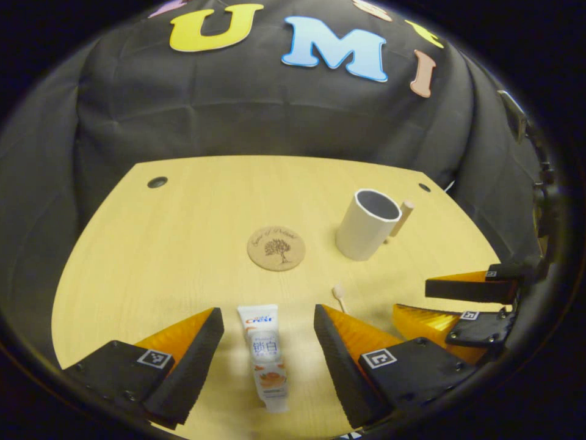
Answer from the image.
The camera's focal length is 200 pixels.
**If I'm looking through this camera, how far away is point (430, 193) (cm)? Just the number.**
64.4

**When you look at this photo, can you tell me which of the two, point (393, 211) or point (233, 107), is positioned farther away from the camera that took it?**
point (233, 107)

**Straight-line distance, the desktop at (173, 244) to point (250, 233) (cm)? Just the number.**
14.8

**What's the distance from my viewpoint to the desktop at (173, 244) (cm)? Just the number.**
30.4

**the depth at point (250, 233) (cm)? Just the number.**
35.3

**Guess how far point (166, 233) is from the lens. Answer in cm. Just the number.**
32.3

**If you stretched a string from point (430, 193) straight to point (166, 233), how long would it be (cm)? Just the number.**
89.1

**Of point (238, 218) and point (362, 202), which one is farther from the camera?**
point (238, 218)

